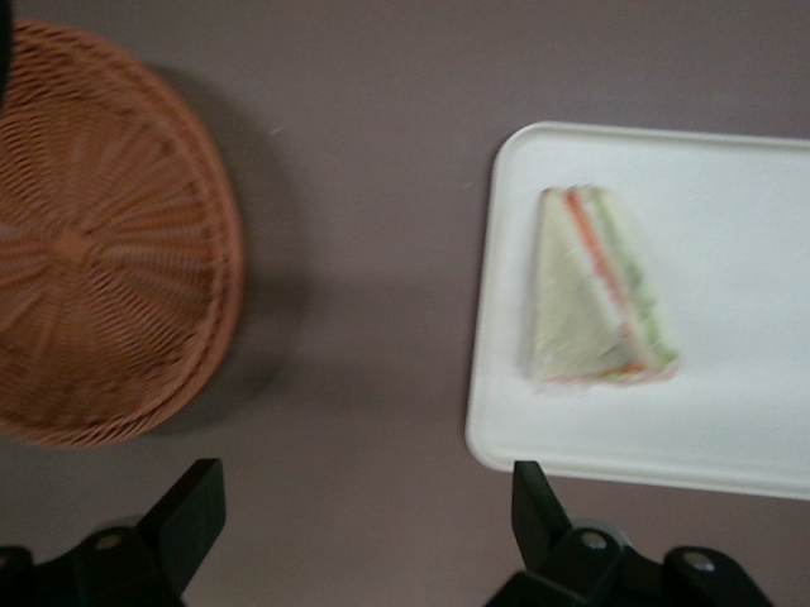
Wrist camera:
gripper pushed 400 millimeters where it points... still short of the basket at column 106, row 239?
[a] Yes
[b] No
[b] No
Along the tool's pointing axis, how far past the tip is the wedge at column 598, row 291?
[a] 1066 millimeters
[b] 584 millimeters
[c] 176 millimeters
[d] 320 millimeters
[c] 176 millimeters
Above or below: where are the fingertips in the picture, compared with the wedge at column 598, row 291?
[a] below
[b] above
[a] below
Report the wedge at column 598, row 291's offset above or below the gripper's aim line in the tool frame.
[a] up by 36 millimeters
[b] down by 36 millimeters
[a] up by 36 millimeters
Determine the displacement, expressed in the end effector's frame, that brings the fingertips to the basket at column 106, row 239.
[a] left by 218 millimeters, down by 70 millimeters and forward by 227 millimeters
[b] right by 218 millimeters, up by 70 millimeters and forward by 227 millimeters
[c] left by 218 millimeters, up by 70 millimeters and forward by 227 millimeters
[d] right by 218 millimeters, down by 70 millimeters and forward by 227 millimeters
[c] left by 218 millimeters, up by 70 millimeters and forward by 227 millimeters
